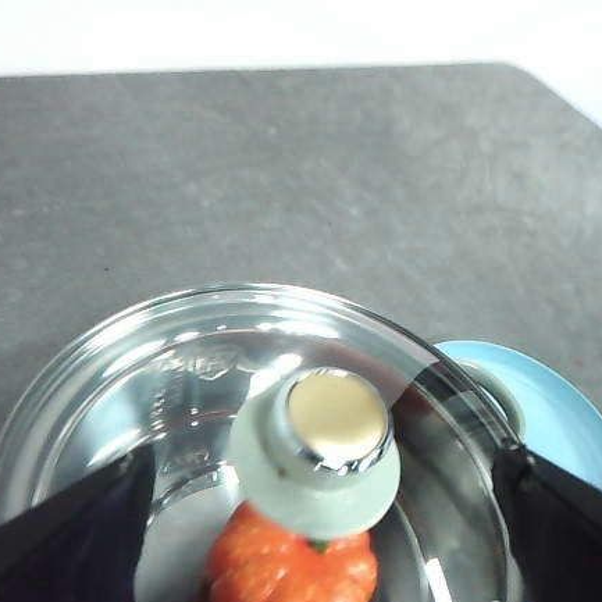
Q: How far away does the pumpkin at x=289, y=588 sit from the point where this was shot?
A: about 27.9 centimetres
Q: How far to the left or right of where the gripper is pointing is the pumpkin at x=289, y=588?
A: left 1.6 centimetres
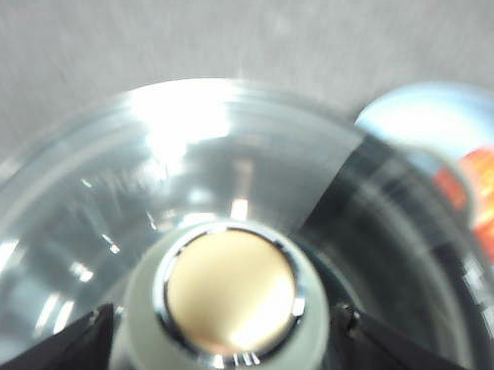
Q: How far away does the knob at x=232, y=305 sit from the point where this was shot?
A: about 13.2 centimetres
